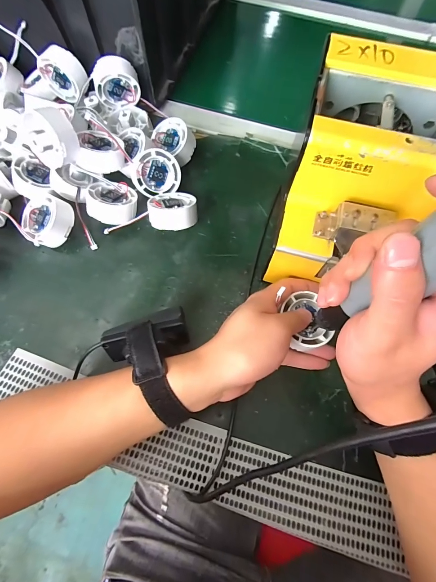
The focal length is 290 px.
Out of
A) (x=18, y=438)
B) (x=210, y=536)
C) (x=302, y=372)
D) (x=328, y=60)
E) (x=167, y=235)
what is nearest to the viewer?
(x=18, y=438)

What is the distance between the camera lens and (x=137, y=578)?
34.4cm

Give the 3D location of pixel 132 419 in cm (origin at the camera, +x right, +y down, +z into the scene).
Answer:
(-6.2, 9.4, 21.0)

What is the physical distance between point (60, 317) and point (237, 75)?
0.747 metres

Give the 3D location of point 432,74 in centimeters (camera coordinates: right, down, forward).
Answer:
(17.3, -17.4, 23.2)

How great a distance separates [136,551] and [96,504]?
65.8 cm

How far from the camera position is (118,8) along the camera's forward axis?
0.317 m

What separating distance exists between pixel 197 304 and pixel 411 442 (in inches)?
8.20

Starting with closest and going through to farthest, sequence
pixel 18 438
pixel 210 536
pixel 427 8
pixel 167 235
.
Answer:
pixel 18 438 → pixel 167 235 → pixel 210 536 → pixel 427 8

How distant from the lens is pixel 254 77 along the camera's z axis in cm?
73.8

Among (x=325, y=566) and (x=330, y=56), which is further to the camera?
(x=325, y=566)

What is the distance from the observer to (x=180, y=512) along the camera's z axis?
38.5 cm

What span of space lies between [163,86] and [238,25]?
1.350ft

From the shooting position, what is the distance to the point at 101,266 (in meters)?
0.329

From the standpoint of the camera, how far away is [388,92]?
0.798 feet

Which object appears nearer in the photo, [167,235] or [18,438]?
[18,438]

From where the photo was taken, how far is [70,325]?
29.9 centimetres

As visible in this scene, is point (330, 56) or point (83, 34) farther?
point (83, 34)

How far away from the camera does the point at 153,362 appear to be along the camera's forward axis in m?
0.212

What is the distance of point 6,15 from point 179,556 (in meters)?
0.699

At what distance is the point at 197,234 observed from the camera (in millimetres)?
335

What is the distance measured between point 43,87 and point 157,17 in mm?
173

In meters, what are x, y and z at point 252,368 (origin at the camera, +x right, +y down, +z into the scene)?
(0.025, 0.056, 0.210)
